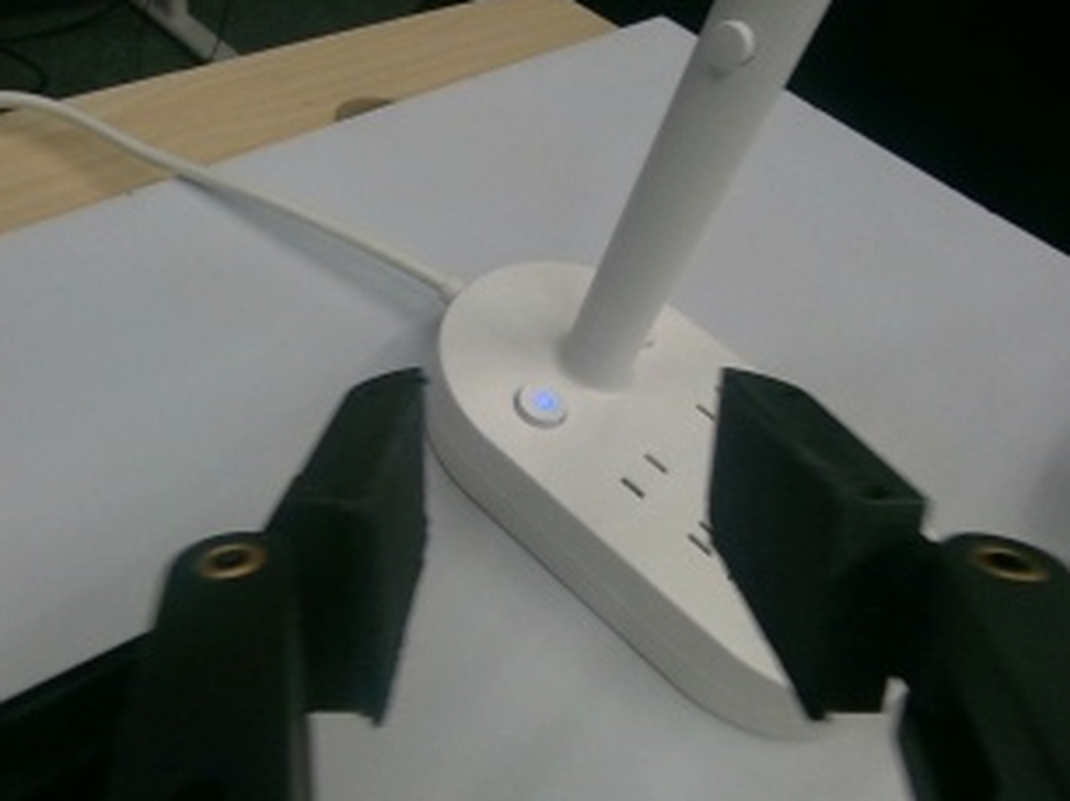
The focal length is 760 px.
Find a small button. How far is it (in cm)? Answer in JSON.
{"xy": [543, 400], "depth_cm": 22.8}
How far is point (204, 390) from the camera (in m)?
0.241
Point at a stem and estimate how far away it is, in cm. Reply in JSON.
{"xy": [662, 208], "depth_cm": 19.1}
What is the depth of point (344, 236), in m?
0.284
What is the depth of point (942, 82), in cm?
56.6
